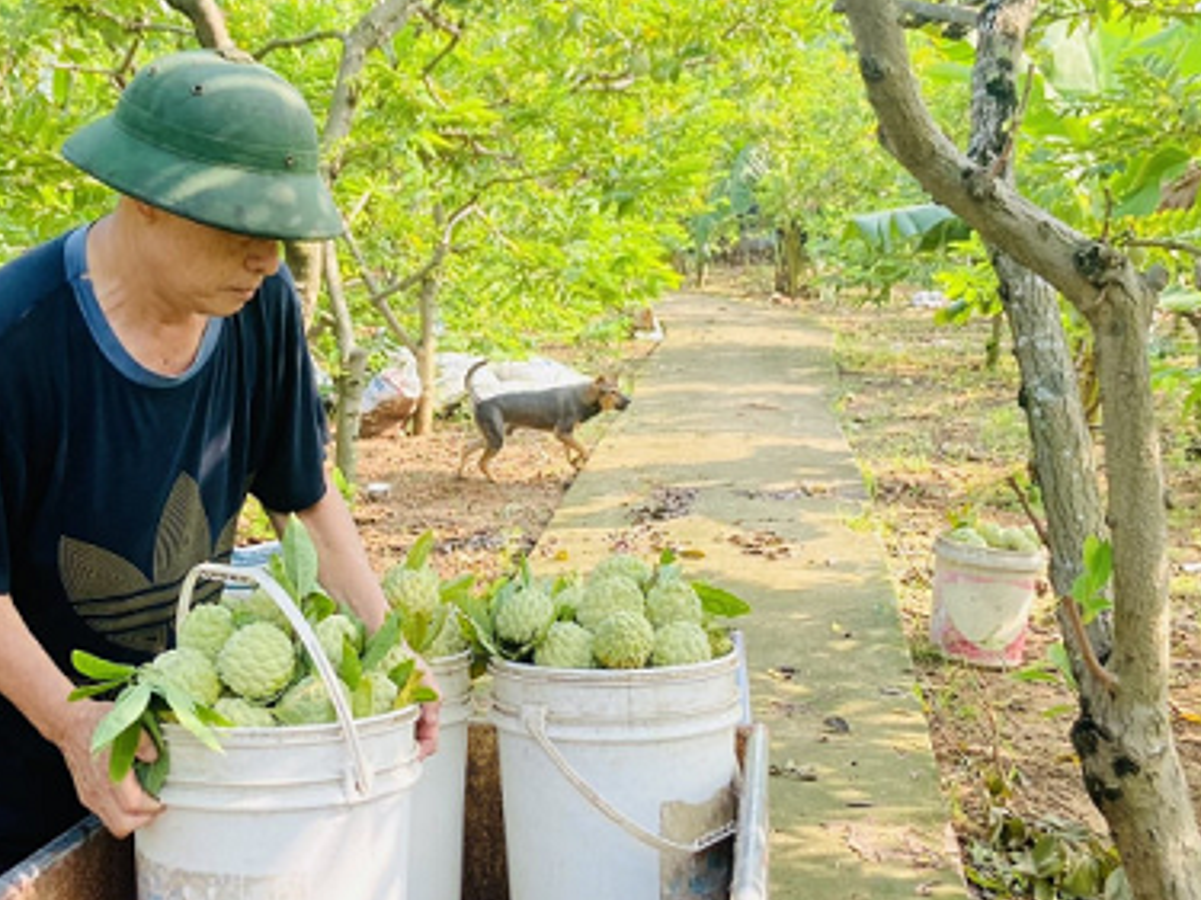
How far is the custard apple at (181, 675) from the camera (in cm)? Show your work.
Endpoints: (147, 665), (220, 696)
Physical span ≈ 9.2 cm
Span in the image = √((220 − 147)² + (696 − 665)²) = 79 px
Focal length ≈ 1320 px
Distance = focal length × physical span / span in the image = 1320 × 9.2 / 79 = 153.7 cm
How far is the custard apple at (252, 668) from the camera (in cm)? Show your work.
Endpoints: (259, 621), (259, 704)
Physical span ≈ 10.0 cm
Span in the image = 704 − 621 = 83 px
Distance = focal length × physical span / span in the image = 1320 × 10.0 / 83 = 159.0 cm
